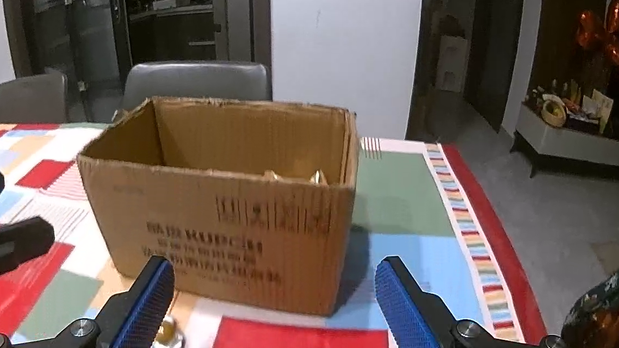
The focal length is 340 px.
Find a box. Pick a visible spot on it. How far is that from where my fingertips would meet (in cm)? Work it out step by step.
Where the fingertips would meet: pixel (277, 260), depth: about 12.9 cm
Box: pixel (174, 182), depth: about 23.6 cm
Forward = object depth - fingertip depth = 23.6 - 12.9 = 10.7 cm
Right of the fingertips: about -7.3 cm
Down from the fingertips: about -2.6 cm
Distance = sqrt(forward^2 + right^2 + down^2) = sqrt(10.7^2 + (-7.3)^2 + (-2.6)^2) = 13.2 cm
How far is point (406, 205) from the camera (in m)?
0.434
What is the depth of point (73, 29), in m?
1.444
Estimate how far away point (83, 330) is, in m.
0.069
